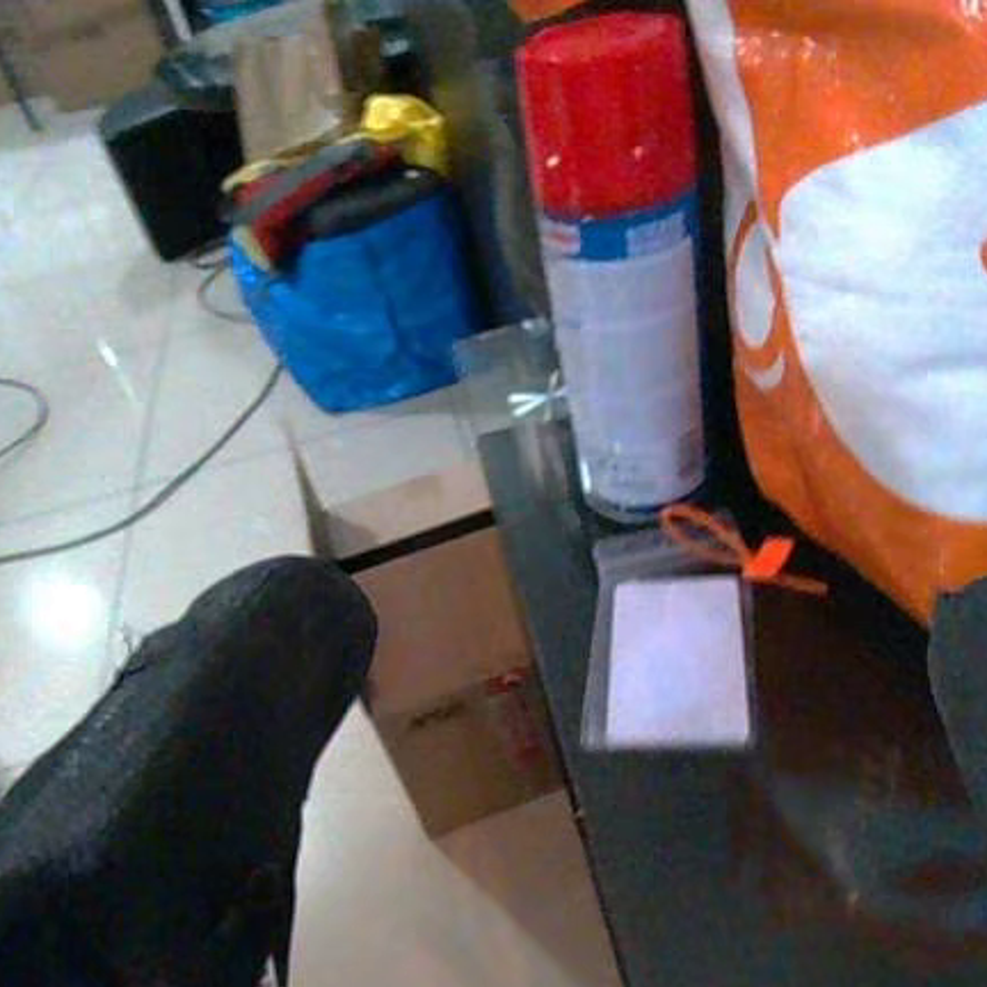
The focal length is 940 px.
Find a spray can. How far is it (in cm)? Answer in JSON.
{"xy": [604, 78], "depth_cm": 29.8}
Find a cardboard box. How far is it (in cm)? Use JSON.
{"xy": [458, 707], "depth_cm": 83.0}
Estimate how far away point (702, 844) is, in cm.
30.0
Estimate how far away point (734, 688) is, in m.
0.334
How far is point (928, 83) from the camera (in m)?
0.219
